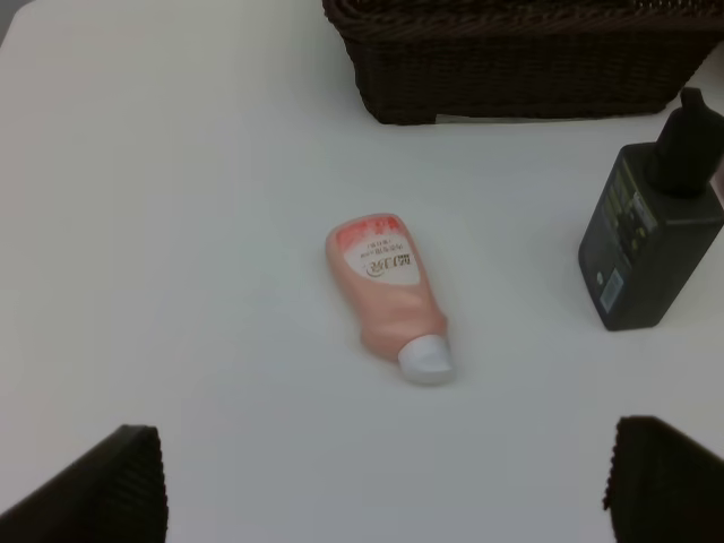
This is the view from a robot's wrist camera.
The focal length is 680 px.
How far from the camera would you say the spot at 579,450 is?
About 37.5 cm.

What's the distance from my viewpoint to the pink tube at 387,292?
About 40.0 cm.

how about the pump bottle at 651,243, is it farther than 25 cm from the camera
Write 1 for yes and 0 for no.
1

